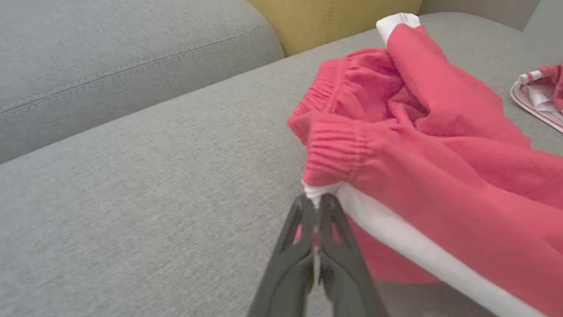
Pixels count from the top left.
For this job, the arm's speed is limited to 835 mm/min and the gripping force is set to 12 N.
How much more remote from the camera is the surface at (485,104) than the surface at (82,307), in inches?
Answer:
Around 1.4 in deeper.
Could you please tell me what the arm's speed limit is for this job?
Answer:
The arm's speed limit is 835 mm/min.
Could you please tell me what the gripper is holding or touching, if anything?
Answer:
The gripper's jaws are at the edge of a red piece of clothing with white trim, and appear to be gripping it.
What's the z-distance of the surface at (523,178) from the camera, in inches?
Answer:
I'd estimate 6.3 in.
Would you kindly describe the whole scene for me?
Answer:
A red garment with white trim lies on grey upholstered furniture, with the dark jaws of a gripper at its edge. A yellow cushioned piece is visible at the top, next to a grey cushioned section. Part of another red and white fabric item can be seen at the right edge.
From the camera's viewpoint, is the spot at (51,47) closer in than the surface at (124,127)? Answer yes or no.
Answer:
No.
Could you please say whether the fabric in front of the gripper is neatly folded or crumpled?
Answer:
It is crumpled, with loose bunches and creases.
